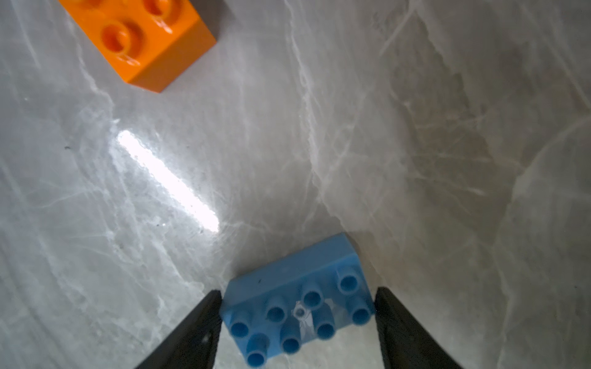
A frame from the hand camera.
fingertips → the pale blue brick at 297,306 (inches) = 0.3
